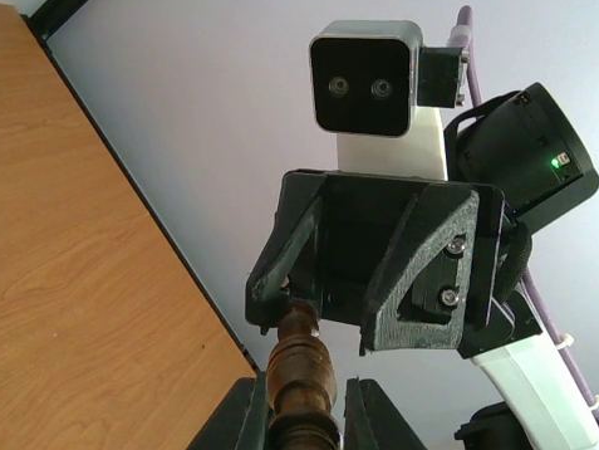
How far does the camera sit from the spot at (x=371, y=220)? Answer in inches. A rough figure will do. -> about 8 in
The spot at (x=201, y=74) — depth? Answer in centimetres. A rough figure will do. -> about 80 cm
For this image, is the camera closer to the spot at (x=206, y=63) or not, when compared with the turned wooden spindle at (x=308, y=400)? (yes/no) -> no
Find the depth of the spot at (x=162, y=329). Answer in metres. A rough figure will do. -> about 0.71 m
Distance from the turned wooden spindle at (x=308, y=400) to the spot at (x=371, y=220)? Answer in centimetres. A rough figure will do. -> about 12 cm
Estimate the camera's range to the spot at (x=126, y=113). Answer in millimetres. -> about 854 mm
